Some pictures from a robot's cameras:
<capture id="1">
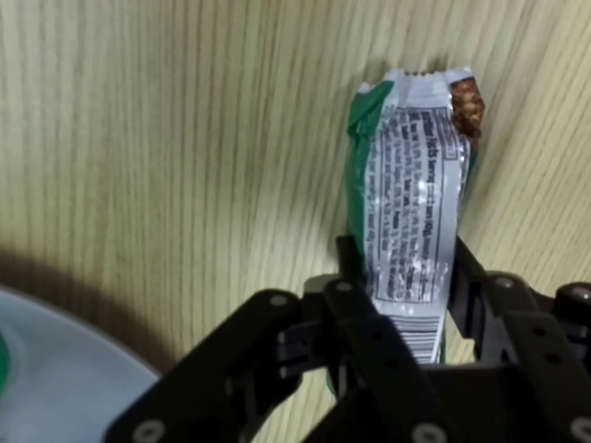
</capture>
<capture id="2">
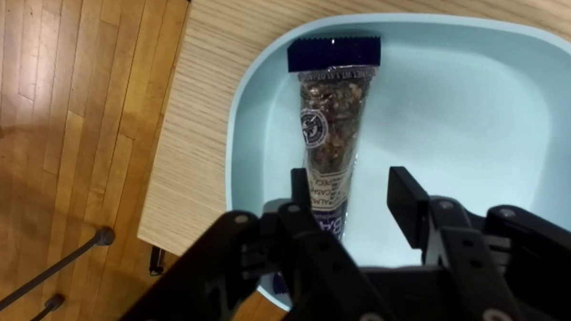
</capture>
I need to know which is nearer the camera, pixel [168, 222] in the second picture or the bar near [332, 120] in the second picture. the bar near [332, 120] in the second picture
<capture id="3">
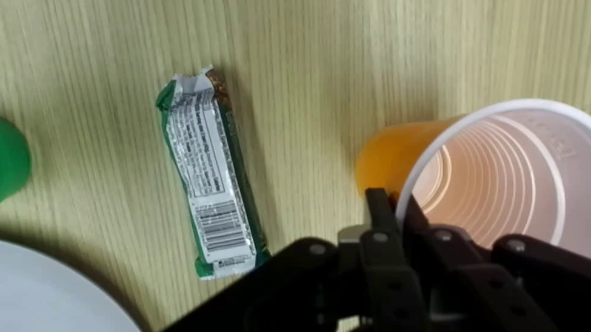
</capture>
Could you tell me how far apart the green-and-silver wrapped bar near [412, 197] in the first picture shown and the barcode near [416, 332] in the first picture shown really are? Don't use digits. forty-seven millimetres
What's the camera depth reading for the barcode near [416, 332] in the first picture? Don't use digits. one hundred forty-nine millimetres
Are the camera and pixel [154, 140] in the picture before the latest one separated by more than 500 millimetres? yes
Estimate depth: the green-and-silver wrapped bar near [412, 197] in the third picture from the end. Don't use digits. one hundred thirty-three millimetres
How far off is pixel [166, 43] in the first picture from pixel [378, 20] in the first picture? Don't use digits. seventy-one millimetres
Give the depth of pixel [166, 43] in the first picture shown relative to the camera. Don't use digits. one hundred fifty-three millimetres
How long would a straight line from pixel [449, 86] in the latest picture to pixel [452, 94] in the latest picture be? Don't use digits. five millimetres
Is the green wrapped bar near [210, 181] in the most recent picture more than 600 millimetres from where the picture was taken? no
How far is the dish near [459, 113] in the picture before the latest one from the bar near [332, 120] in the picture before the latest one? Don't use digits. seventy-two millimetres
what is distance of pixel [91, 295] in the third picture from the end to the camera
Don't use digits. one hundred ninety-four millimetres
